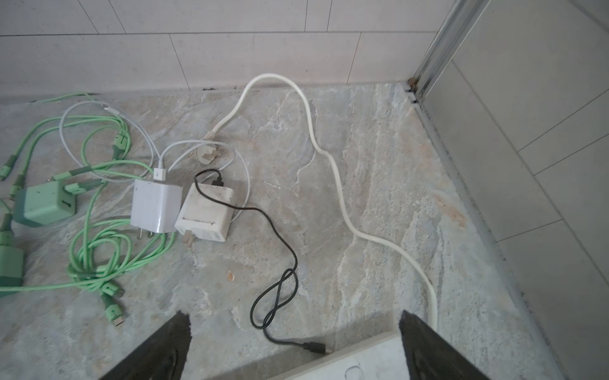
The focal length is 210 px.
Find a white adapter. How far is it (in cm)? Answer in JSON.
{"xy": [157, 198], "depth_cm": 23.7}
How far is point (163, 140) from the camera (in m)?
0.33
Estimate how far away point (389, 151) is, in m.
0.35
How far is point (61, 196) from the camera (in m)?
0.26
